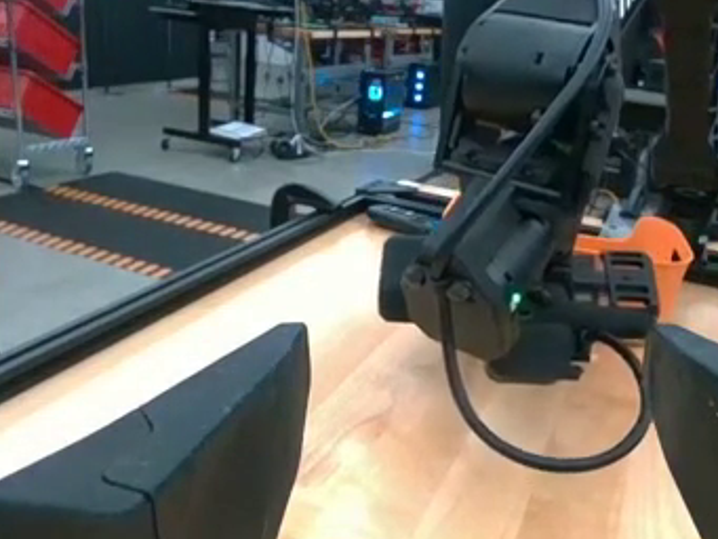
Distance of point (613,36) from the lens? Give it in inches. 11.8 in from the camera.
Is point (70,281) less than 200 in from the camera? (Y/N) Y.
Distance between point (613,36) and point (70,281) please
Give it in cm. That's roughly 291.1 cm.
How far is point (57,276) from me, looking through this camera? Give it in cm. Roughly 292.5 cm.
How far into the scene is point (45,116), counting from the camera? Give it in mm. Maybe 4290 mm.
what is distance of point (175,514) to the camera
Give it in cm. Maybe 6.5 cm.
